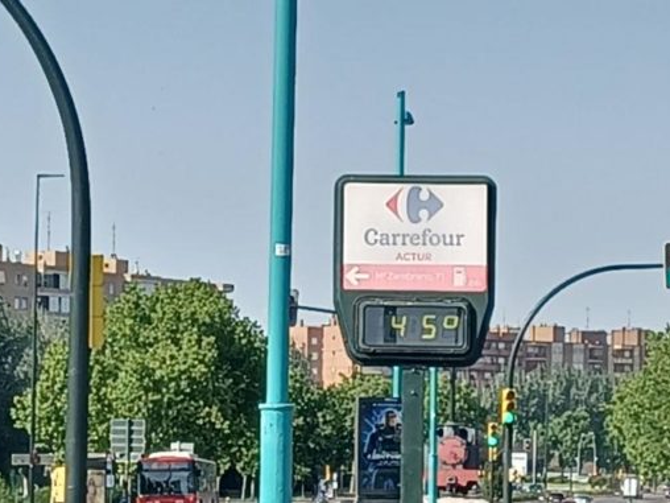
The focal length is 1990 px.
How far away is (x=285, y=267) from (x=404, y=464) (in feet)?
4.78

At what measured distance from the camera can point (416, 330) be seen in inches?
428

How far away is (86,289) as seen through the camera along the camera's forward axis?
541 inches

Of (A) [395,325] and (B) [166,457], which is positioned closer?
(A) [395,325]

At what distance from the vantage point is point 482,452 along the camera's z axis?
72310 mm

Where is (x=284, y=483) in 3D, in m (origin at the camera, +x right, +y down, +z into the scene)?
(-0.28, 1.26, 10.82)

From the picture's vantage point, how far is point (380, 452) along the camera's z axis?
1197 inches

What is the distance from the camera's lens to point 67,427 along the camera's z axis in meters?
13.4

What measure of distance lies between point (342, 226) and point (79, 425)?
3362 mm

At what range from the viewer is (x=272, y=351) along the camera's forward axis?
11.0m

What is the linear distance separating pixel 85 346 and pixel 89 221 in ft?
2.82

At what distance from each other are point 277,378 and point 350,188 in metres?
1.11

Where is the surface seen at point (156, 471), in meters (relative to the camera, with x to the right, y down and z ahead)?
(-6.22, 7.67, 69.21)

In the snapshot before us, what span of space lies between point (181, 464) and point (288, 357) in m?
58.5

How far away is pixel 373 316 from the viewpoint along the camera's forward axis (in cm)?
1084

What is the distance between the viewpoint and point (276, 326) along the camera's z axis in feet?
35.7

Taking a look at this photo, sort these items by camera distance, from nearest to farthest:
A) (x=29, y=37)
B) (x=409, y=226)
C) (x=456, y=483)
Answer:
(x=409, y=226), (x=29, y=37), (x=456, y=483)

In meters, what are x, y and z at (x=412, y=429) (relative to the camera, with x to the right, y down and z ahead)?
(0.44, 1.02, 11.33)

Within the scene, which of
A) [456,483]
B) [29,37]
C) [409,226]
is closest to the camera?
[409,226]

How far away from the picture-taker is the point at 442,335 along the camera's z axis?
10.8 m

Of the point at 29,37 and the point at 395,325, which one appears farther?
the point at 29,37

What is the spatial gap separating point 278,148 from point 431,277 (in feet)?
3.58

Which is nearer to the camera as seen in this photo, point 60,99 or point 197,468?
point 60,99
